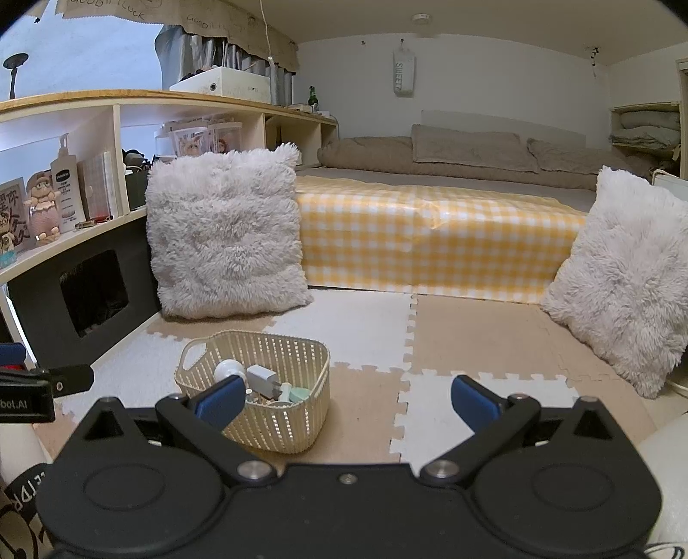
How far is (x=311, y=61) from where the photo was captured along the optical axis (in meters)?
1.742

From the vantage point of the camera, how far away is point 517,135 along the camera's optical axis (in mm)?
1673

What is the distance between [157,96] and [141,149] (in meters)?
0.293

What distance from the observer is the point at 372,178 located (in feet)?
5.174

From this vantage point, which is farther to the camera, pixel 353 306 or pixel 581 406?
pixel 353 306

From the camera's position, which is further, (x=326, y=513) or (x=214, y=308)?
(x=214, y=308)

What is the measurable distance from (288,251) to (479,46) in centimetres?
195.2

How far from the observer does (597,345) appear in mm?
476

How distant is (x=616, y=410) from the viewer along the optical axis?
0.355 metres

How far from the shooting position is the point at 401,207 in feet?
2.192

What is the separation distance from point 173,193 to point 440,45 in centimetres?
192.1

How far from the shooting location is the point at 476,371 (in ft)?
1.613

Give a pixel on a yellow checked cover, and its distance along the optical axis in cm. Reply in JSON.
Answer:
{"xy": [430, 241], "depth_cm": 67.3}

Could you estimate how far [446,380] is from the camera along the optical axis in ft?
1.569

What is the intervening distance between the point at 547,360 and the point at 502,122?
1.824 metres

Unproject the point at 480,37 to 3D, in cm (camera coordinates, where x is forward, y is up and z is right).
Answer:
(141.7, 167.6, 82.6)

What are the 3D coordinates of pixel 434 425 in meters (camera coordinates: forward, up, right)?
(0.397, -0.170, 0.111)

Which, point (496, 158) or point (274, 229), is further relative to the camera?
point (496, 158)
